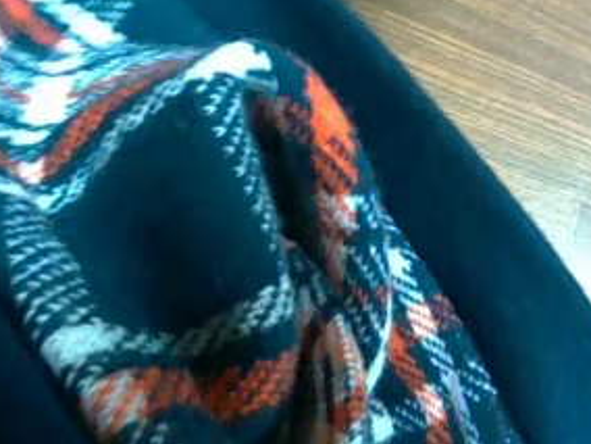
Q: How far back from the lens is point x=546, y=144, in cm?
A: I'd estimate 28.7 cm.
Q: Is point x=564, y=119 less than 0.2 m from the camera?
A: no
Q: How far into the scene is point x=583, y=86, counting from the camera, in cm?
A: That's 29.7 cm.
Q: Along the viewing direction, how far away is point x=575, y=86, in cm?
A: Roughly 29.5 cm.
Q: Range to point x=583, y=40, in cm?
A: It's 29.7 cm away.
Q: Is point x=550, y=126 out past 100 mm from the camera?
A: yes
